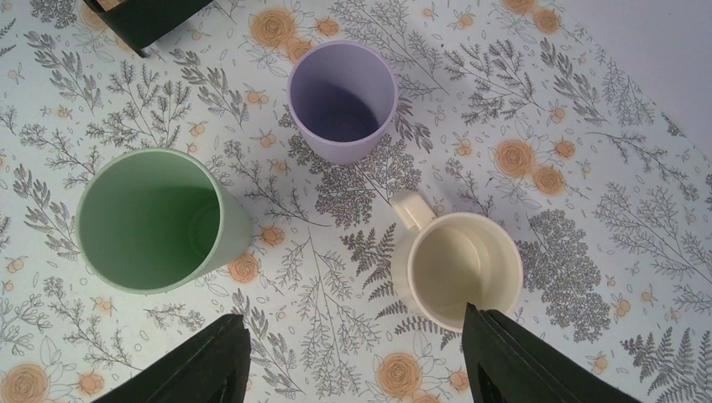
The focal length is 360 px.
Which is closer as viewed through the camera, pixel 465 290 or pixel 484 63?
pixel 465 290

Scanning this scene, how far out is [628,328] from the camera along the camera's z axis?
0.346 metres

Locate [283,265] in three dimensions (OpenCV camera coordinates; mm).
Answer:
(-70, 57, 338)

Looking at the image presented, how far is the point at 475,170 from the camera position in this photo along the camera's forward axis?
0.360 m

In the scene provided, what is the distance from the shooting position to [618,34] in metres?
0.365

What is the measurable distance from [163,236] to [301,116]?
14.8 centimetres

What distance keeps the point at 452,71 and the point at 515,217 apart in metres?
0.163

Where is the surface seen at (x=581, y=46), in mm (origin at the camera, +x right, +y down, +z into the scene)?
(241, -170, 385)

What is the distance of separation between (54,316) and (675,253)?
1.956ft

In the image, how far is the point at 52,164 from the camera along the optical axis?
340mm

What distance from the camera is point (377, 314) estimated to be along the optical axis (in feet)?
1.104

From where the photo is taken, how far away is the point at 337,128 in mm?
357

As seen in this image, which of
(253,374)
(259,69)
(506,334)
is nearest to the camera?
(506,334)

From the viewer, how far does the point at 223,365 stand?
8.0 centimetres

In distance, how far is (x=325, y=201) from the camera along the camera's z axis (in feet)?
1.144

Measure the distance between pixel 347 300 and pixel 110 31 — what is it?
35.7cm

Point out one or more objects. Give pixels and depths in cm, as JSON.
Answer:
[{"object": "beige mug", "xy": [458, 269], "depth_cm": 34.2}, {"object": "bench", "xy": [588, 126], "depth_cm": 37.3}]
